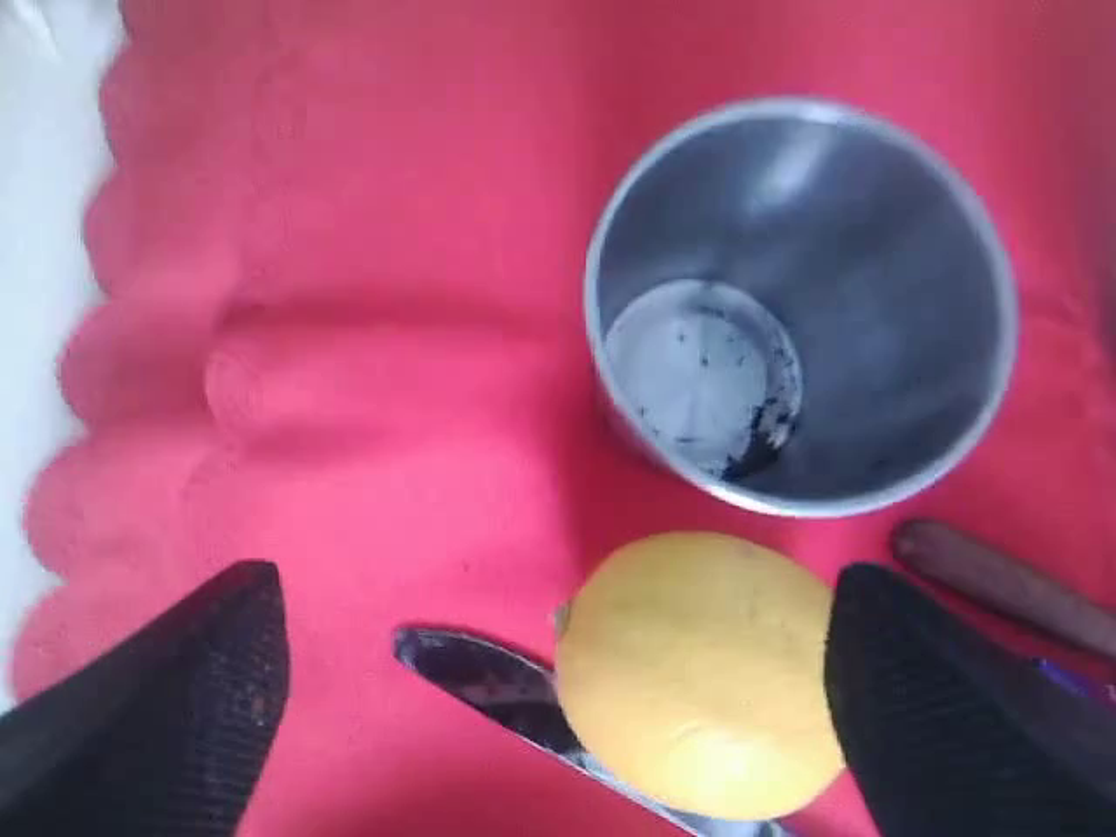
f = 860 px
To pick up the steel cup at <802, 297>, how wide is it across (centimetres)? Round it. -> It's about 8 centimetres across.
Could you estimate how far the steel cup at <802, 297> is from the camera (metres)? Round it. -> 0.22 metres.
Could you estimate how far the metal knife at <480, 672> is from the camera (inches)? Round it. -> The depth is 8 inches.
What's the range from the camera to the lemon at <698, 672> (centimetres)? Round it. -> It's roughly 17 centimetres from the lens.
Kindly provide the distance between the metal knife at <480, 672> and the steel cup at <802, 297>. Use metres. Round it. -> Just about 0.12 metres.
